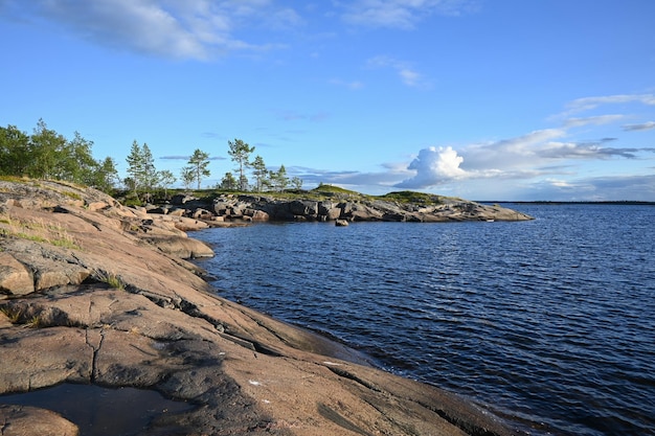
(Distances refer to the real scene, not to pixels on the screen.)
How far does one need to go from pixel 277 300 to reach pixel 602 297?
77.6 ft

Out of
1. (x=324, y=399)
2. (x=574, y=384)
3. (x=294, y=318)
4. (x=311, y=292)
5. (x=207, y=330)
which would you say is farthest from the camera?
(x=311, y=292)

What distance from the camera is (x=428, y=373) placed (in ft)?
55.1

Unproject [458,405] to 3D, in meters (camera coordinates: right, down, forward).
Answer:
(4.43, 6.32, 13.26)

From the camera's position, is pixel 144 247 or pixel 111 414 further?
pixel 144 247

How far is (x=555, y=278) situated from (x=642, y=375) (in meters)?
20.8

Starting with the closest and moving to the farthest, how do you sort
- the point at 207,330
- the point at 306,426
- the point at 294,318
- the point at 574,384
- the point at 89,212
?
the point at 306,426
the point at 207,330
the point at 574,384
the point at 294,318
the point at 89,212

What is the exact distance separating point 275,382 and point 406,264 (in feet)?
117

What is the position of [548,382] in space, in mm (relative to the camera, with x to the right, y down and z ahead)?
(9058, 6724, 16078)

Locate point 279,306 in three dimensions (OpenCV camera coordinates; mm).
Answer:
(-3178, 5936, 26219)

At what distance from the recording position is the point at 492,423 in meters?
12.7

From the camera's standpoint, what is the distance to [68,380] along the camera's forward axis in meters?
8.69

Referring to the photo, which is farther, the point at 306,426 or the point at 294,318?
the point at 294,318

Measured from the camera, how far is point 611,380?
16.2 meters

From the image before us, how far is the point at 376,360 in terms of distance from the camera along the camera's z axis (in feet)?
59.7

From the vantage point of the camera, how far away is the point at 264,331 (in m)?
16.7

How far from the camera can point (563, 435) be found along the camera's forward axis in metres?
12.6

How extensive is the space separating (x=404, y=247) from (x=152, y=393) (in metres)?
51.4

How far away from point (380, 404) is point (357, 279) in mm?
24082

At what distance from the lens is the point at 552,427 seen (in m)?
13.1

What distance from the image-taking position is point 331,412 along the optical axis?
8625 millimetres

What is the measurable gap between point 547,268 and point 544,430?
32705 millimetres

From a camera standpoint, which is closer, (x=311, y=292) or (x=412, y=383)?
(x=412, y=383)
